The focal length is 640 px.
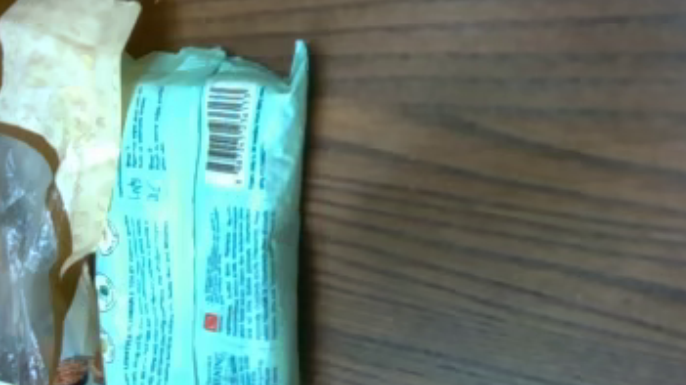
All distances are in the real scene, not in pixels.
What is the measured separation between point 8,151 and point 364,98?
115 mm

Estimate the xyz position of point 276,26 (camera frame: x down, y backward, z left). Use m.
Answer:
(-0.049, -0.193, 0.020)

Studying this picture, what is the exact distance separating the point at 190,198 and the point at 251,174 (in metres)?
0.02

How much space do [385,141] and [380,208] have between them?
0.065ft

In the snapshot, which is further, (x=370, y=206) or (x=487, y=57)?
(x=370, y=206)

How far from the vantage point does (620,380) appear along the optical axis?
0.571 ft

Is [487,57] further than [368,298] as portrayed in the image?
No

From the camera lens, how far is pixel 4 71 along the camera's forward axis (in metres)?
0.19

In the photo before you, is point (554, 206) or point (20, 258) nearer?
point (554, 206)

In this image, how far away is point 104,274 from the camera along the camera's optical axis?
0.675ft

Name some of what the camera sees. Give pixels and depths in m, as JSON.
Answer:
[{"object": "mint-green packet", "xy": [202, 251], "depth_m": 0.190}]

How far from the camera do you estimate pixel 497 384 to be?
0.19 meters

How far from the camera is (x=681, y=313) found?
0.543ft

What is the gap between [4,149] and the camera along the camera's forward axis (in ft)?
0.66

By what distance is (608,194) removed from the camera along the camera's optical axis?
16.7 cm

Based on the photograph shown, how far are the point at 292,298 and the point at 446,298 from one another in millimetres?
47

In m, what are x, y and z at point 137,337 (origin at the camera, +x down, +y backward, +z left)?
(0.048, -0.205, 0.068)

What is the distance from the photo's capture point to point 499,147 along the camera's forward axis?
175mm
